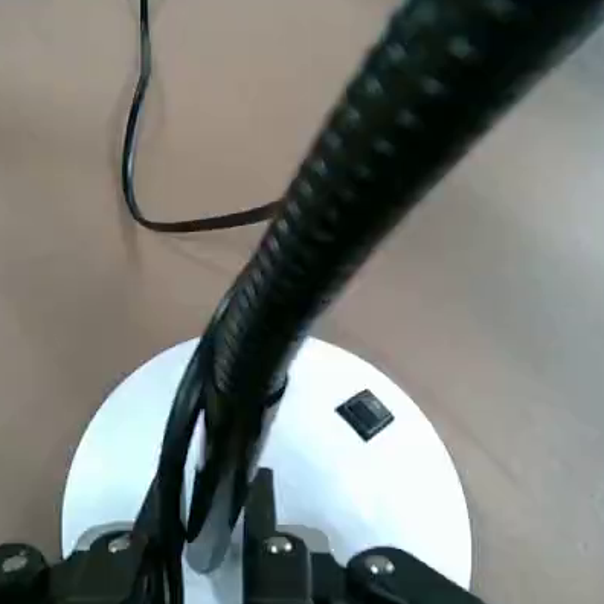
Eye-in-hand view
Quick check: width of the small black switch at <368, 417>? About 0.6 inches
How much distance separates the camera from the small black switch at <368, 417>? About 8.9 inches
